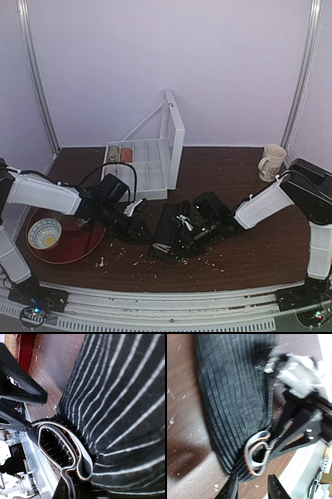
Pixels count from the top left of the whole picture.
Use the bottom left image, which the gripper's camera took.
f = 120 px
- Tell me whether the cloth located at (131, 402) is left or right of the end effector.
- Right
